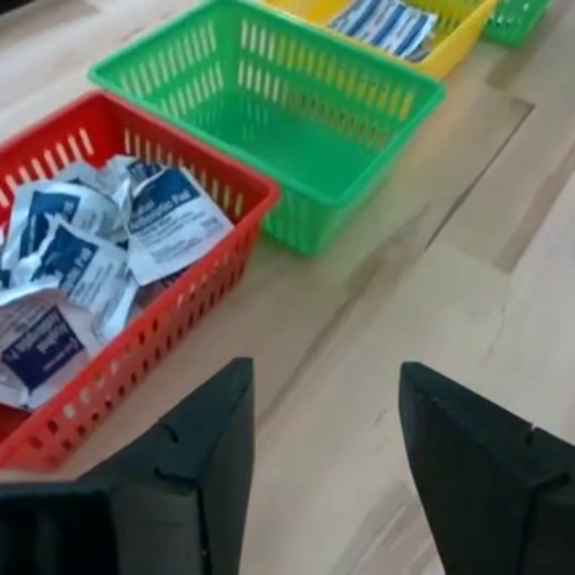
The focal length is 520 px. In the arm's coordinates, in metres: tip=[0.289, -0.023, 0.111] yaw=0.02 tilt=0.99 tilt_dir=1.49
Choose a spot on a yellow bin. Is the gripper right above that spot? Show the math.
Yellow bin: pixel (452, 42)
Spot straight below the gripper: (271, 513)
Error right in the picture: about 0.096 m
Error up in the picture: about 0.248 m
Picture right, in the arm's axes = (cos(yaw), sin(yaw)) = (cos(0.02), sin(0.02)) = (1.000, 0.020)
Picture up, in the arm's axes = (-sin(yaw), cos(yaw)) = (-0.020, 1.000)
Move = error right * picture right + error up * picture up = 0.096 * (1.000, 0.020) + 0.248 * (-0.020, 1.000) = (0.091, 0.250) m
New position = tip + move = (0.289, -0.023) + (0.091, 0.250) = (0.380, 0.227) m
Length of the move = sqrt(0.091^2 + 0.250^2) = 0.266 m
Lined up (within 0.02 m)? 0.266 >= 0.02, so no
